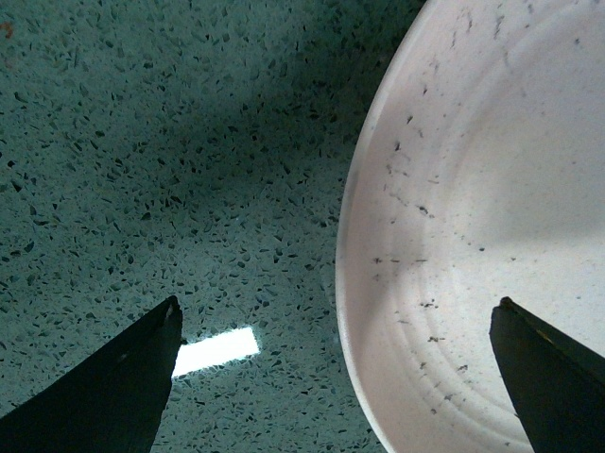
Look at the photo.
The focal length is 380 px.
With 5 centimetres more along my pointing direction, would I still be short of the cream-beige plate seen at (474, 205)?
no
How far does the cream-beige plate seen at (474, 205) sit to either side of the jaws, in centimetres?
4.6 right
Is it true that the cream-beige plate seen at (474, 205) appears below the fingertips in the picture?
no
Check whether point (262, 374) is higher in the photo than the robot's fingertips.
no
